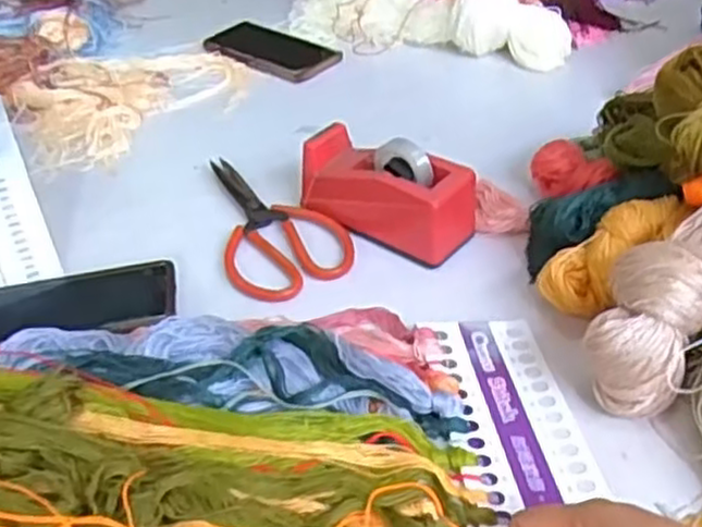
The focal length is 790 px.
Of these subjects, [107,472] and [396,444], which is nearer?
[107,472]

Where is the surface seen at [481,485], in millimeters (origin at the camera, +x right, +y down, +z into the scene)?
(78, 131, 464)

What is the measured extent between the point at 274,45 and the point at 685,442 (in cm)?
67.9

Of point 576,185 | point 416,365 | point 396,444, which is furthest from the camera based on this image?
point 576,185

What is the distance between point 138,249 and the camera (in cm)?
67.4

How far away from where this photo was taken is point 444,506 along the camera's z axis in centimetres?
44.5

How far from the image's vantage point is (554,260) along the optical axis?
0.56m

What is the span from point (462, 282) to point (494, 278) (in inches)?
1.05

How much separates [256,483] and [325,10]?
0.67 m

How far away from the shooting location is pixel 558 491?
0.46m

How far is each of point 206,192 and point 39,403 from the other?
1.024ft

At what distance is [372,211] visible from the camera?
64.1 centimetres

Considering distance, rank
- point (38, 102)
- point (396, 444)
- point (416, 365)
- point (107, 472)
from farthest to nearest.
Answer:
1. point (38, 102)
2. point (416, 365)
3. point (396, 444)
4. point (107, 472)

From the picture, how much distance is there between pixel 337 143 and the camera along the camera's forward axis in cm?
68.0

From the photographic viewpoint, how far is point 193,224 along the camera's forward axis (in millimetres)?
692

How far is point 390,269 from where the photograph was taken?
62.9cm

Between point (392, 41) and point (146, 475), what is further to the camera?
point (392, 41)

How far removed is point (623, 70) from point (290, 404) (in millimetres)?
596

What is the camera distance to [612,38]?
3.062ft

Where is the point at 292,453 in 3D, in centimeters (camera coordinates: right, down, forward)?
(-3.5, 11.2, 46.7)

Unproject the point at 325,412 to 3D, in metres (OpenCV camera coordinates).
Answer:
(-0.015, 0.091, 0.485)

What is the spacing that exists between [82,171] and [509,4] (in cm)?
49.6

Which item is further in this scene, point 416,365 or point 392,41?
point 392,41
